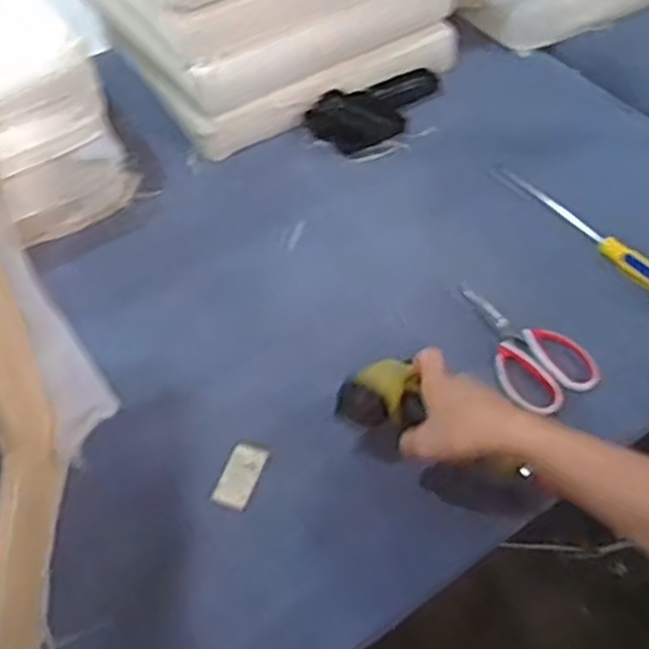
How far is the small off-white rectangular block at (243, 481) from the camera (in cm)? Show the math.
Edges: (255, 445), (225, 508)
Actual size ~ 6.9 cm
Size in pixels = sqrt((255 - 225)**2 + (508 - 445)**2) = 70 px
Focal length ~ 780 px
Distance = focal length * actual size / size in pixels = 780 * 6.9 / 70 = 76.9 cm
